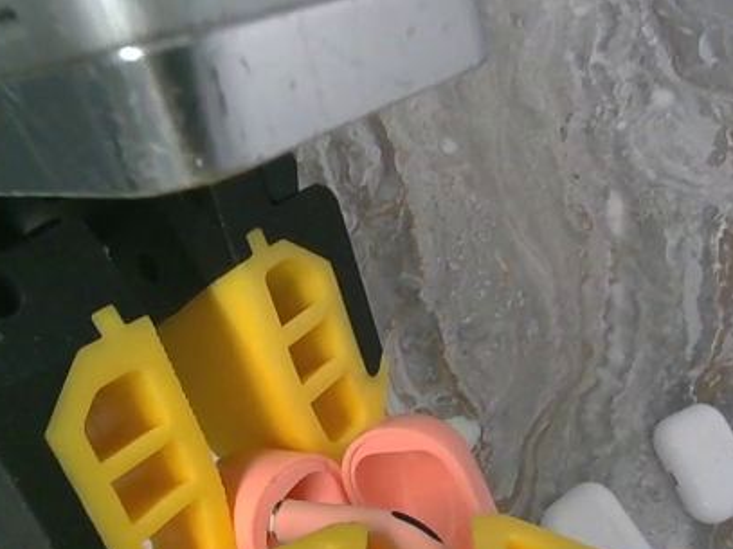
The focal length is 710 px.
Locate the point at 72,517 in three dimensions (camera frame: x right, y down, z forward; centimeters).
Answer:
(-3.9, 3.2, 9.5)

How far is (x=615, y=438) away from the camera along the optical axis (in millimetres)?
377

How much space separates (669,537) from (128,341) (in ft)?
1.137

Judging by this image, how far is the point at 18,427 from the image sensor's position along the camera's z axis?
0.091 m

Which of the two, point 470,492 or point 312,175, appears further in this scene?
point 312,175

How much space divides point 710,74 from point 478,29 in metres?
0.520

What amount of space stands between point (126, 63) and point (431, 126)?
1.346 feet

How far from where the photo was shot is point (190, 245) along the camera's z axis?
0.118 meters

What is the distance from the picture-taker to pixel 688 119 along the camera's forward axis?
48.4cm

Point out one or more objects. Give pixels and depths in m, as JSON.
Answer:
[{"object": "closed white case", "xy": [706, 463], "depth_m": 0.358}]

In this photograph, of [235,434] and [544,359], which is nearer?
[235,434]

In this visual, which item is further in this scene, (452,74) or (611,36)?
(611,36)

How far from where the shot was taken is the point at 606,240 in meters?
0.430

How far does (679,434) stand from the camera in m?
0.364

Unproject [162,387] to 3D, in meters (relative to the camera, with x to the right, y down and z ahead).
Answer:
(-0.030, 0.017, 0.106)

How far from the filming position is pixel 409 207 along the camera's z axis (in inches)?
16.37

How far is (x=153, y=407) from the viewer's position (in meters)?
0.106

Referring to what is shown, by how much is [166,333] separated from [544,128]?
37.8 cm
